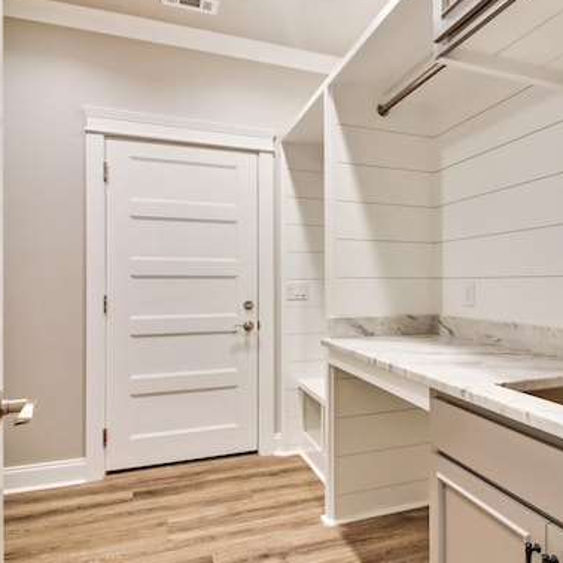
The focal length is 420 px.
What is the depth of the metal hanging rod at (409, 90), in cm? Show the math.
Edge pixels: (377, 114), (443, 64)
Real size ≈ 36.5 cm
Size in the image = √((443 - 377)² + (114 - 64)²) = 83 px
Depth = focal length × real size / size in the image = 420 × 36.5 / 83 = 184.7 cm
